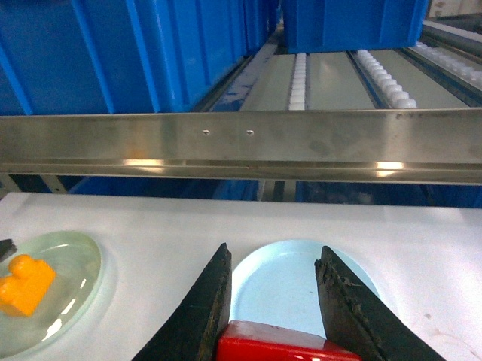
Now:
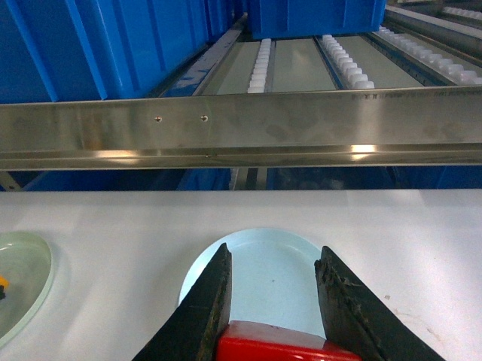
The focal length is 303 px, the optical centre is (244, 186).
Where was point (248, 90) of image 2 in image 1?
[290, 106]
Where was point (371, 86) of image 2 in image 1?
[413, 104]
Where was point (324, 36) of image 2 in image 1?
[359, 51]
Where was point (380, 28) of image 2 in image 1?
[417, 43]
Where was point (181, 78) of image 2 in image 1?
[225, 93]
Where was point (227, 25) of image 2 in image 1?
[263, 39]
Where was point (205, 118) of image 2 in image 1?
[251, 132]
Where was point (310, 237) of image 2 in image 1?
[348, 251]
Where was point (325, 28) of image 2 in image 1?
[361, 43]
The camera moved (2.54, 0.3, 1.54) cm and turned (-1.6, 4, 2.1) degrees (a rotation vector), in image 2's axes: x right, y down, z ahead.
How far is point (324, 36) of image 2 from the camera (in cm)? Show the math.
In image 1: (359, 51)
Lens distortion: small
With the camera's turn undone = (359, 51) rotated by (1.6, -4, -2.1) degrees = (332, 40)
Disparity in x = 332 - 324 = 8 px, too small to triangulate
Depth by eye ≈ 77.6 cm
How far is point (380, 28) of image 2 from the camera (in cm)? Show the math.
In image 1: (417, 43)
Lens distortion: small
With the camera's turn undone = (417, 43) rotated by (1.6, -4, -2.1) degrees = (387, 32)
Disparity in x = 387 - 380 = 7 px, too small to triangulate
Depth by eye ≈ 79.3 cm
